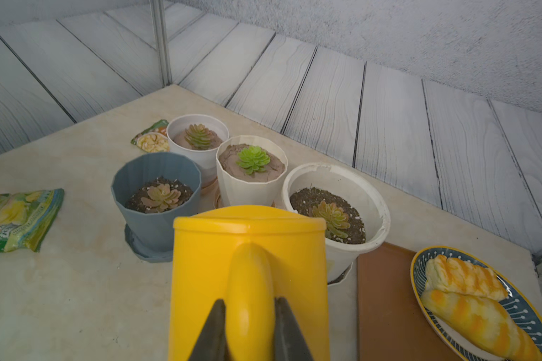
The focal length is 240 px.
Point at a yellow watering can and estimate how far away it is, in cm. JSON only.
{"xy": [249, 307], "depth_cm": 7.2}
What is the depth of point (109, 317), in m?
0.354
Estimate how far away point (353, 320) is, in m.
0.384
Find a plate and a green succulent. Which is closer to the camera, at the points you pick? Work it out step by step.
Plate: at (516, 305), depth ≈ 39.9 cm
Green succulent: at (253, 156), depth ≈ 44.1 cm
Depths: 39.9 < 44.1
Closer: plate
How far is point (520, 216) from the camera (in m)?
0.514
